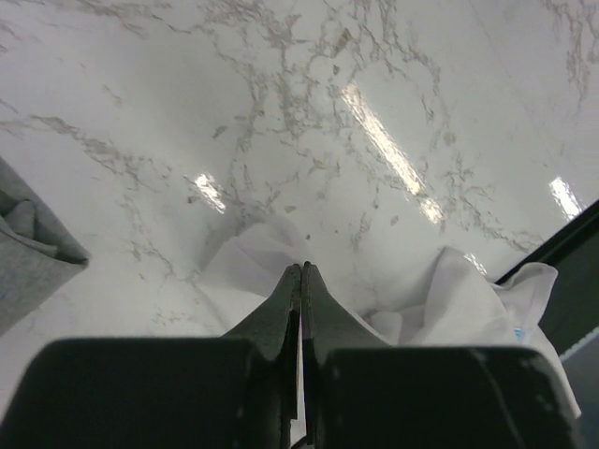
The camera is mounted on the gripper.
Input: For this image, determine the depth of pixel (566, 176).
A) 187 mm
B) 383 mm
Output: B
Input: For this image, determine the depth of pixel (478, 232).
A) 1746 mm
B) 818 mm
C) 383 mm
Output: C
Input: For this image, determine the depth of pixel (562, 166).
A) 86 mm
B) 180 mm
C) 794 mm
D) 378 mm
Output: D
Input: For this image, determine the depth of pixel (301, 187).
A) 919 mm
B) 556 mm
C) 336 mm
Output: C
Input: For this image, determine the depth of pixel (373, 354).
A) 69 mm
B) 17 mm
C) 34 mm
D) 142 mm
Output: C
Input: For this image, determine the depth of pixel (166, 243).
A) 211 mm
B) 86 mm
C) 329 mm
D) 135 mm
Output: C
